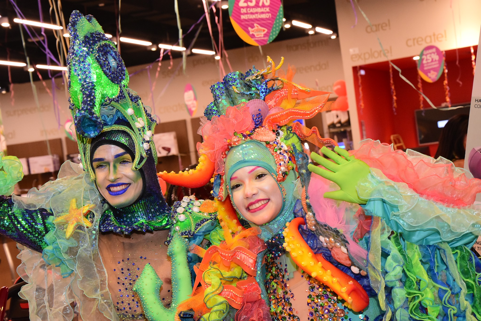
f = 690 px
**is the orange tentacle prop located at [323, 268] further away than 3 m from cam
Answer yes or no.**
no

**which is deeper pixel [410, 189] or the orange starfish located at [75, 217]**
the orange starfish located at [75, 217]

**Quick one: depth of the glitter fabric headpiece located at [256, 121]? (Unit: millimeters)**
2069 mm

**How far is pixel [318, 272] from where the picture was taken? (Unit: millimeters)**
1931 mm

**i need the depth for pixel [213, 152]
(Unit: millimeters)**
2095 mm

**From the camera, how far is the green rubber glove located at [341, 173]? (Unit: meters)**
1.81 m

